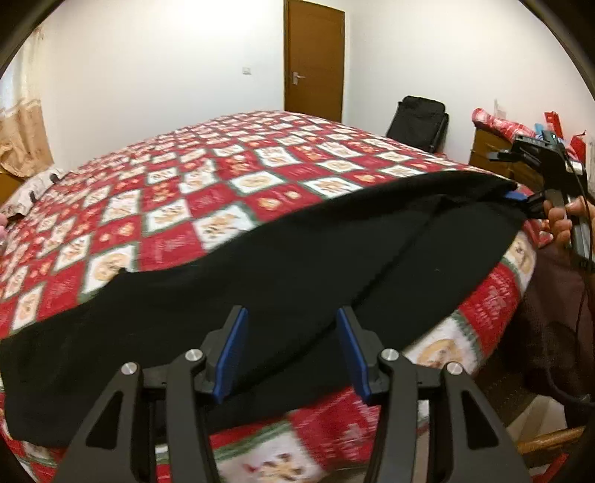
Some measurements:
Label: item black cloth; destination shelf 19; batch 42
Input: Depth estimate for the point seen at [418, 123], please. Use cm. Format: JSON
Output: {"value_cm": 167.0}
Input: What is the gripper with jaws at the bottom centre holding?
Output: It is holding nothing; its jaws are open and empty.
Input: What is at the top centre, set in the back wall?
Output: It is a brown door.
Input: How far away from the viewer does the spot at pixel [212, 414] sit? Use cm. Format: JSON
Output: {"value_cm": 12.2}
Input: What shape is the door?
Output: A tall rectangle
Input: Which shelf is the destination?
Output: Shelf 19
